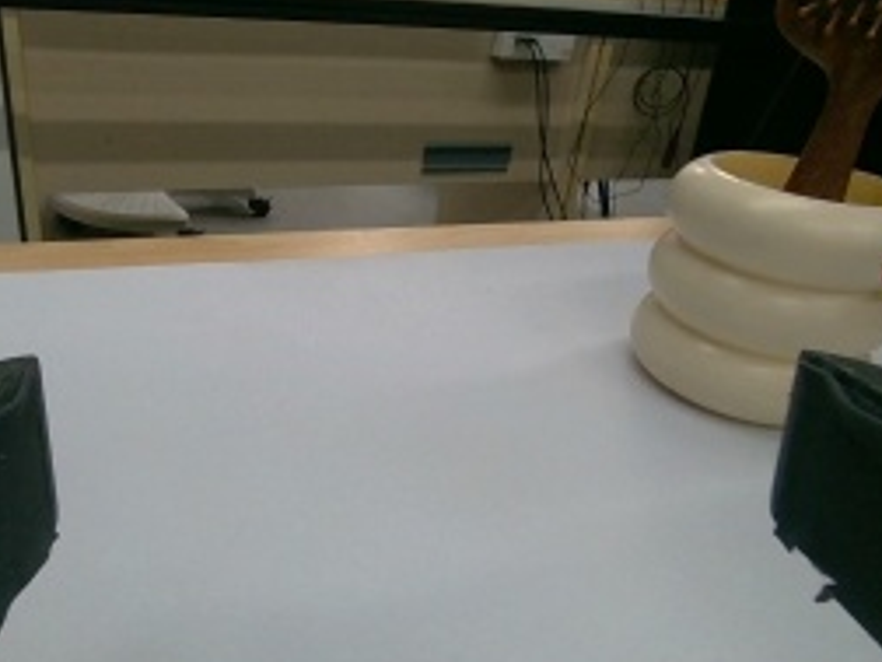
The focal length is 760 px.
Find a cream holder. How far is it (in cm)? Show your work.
Pixel: (778, 271)
Edge pixels: (740, 419), (808, 202)
Apparent size = √((808 − 740)² + (419 − 202)²) = 227 px
Physical size ≈ 9.3 cm
Depth = focal length × physical size / apparent size = 760 × 9.3 / 227 = 31.1 cm
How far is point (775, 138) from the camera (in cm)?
139.0
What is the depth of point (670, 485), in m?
0.283
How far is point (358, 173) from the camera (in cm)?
157.1
